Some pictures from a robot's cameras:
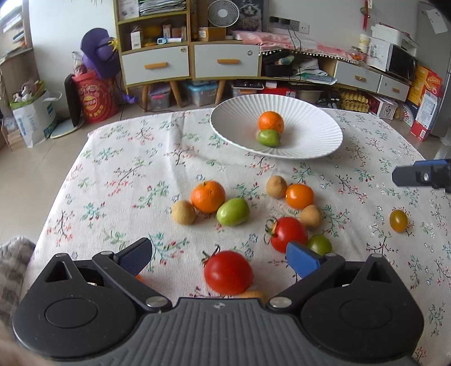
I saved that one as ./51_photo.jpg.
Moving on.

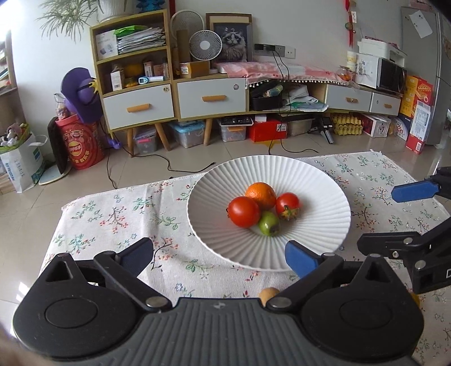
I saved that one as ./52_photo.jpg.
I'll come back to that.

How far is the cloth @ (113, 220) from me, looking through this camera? approx. 0.303 metres
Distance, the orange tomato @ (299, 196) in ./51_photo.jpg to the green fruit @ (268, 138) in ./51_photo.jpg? approx. 0.113 metres
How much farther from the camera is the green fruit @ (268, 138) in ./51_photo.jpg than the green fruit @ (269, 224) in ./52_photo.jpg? 0.053 metres
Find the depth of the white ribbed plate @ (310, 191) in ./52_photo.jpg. approx. 0.290 metres
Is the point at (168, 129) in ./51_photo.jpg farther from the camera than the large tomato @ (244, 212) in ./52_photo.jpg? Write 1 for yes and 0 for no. 1
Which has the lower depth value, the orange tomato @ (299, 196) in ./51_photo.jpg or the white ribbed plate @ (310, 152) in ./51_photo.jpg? the orange tomato
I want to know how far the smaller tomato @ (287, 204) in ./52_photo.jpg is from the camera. approx. 0.259 metres
